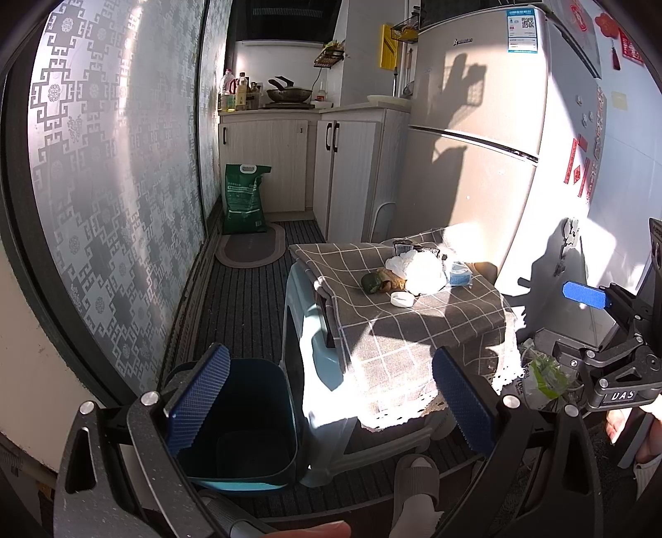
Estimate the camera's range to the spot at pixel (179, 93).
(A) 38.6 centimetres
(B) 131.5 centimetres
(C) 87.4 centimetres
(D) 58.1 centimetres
D
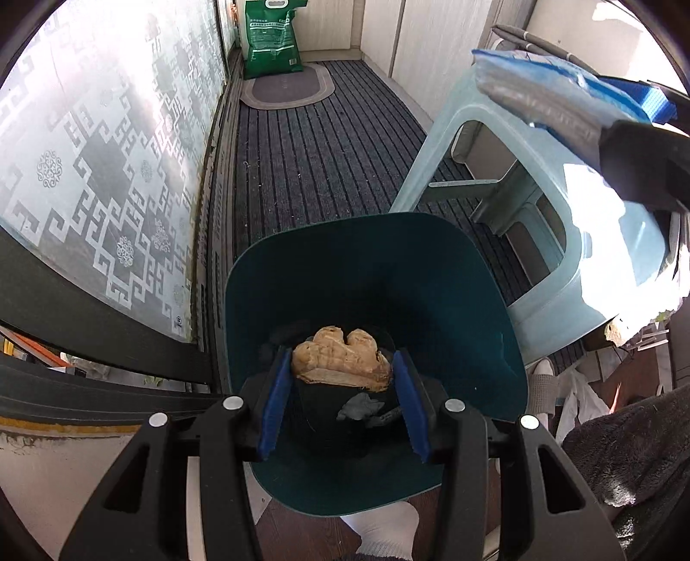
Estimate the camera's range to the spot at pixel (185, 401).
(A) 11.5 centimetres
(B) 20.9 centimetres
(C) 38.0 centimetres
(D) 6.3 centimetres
B
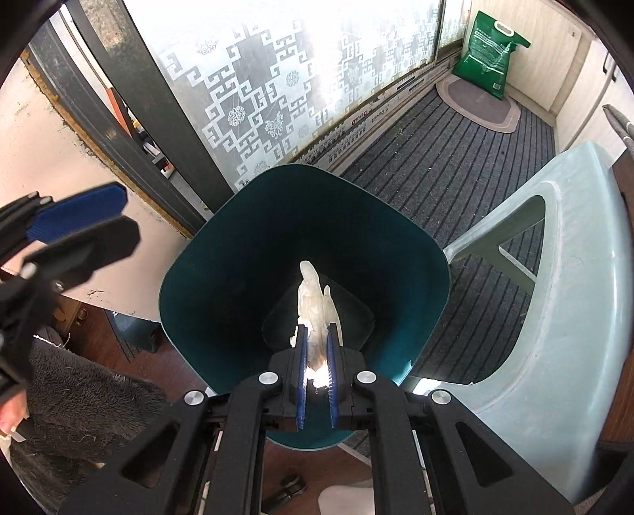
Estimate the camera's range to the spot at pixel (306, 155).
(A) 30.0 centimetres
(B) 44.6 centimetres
B
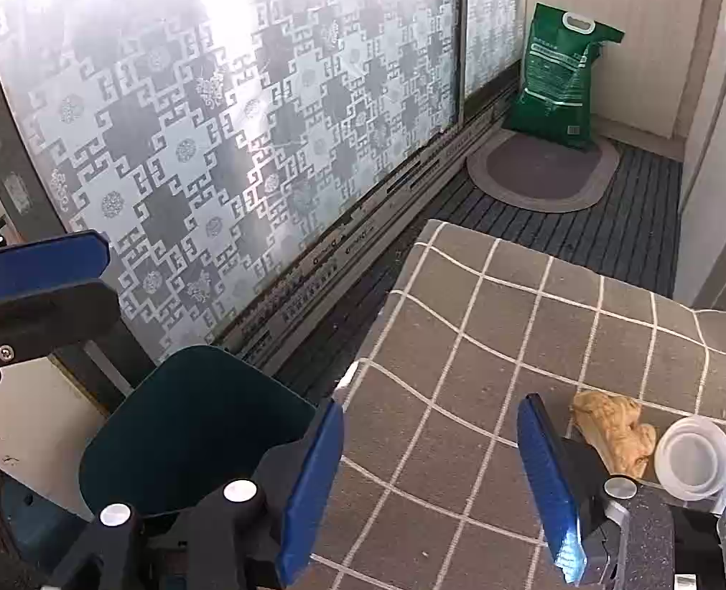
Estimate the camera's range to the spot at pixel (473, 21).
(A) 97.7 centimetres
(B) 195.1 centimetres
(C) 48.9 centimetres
A
